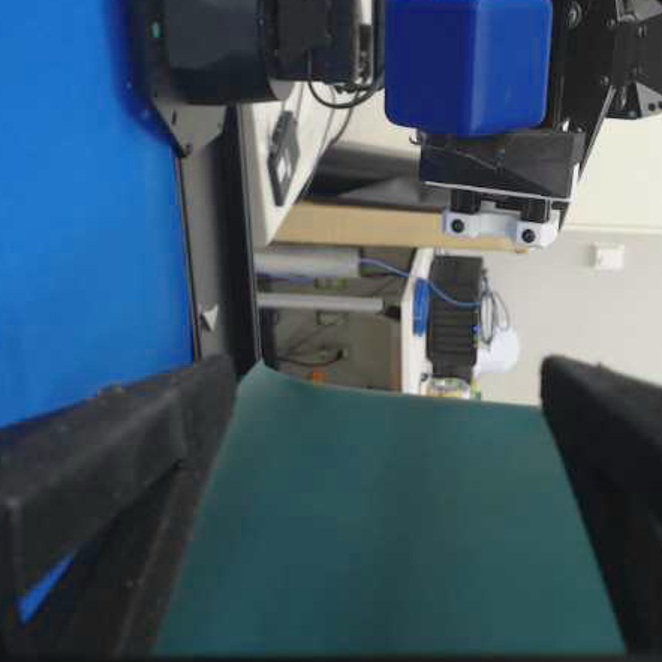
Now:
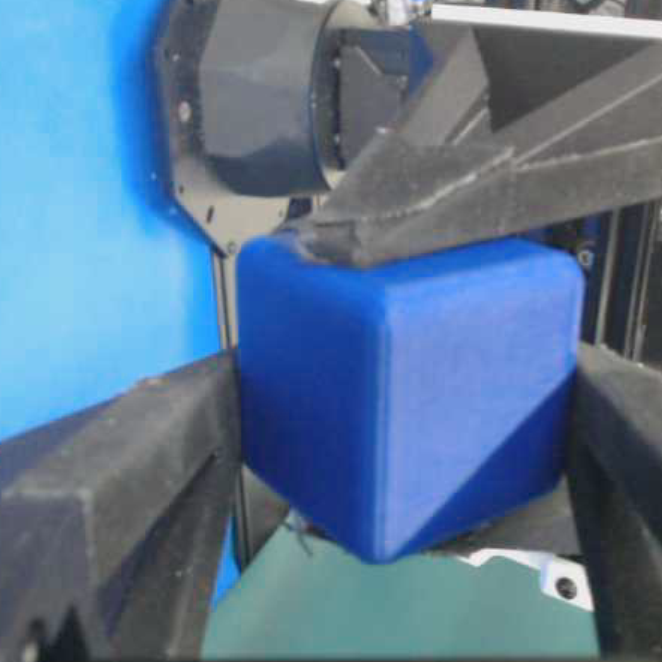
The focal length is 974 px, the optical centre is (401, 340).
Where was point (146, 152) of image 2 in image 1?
[125, 63]
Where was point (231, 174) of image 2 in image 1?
[190, 84]
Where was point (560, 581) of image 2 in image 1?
[523, 233]
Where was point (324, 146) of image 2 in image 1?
[267, 58]
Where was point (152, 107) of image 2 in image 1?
[128, 26]
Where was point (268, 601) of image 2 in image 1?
[228, 455]
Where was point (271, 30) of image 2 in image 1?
out of view
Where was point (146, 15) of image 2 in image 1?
out of view
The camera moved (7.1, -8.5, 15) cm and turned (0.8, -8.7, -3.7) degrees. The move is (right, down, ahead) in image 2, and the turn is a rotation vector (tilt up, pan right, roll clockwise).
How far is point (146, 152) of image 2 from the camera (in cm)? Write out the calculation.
In image 1: (125, 63)
Lens distortion: small
With the camera's turn undone = (125, 63) rotated by (-0.8, 8.7, 3.7) degrees = (297, 73)
Disparity in x = 297 - 146 = 151 px
Pixels from centre = 297 - 401 = -104 px
Depth = (focal length * move right - pixels from centre * move ahead) / disparity = (974 * 7.1 - (-104) * 15) / 151 = (6915.4 - (-1560)) / 151 = 8475.4 / 151 = 56.1 cm
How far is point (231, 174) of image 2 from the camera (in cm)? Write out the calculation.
In image 1: (190, 84)
Lens distortion: small
With the camera's turn undone = (190, 84) rotated by (-0.8, 8.7, 3.7) degrees = (357, 95)
Disparity in x = 357 - 231 = 126 px
Pixels from centre = 357 - 401 = -44 px
Depth = (focal length * move right - pixels from centre * move ahead) / disparity = (974 * 7.1 - (-44) * 15) / 126 = (6915.4 - (-660)) / 126 = 7575.4 / 126 = 60.1 cm
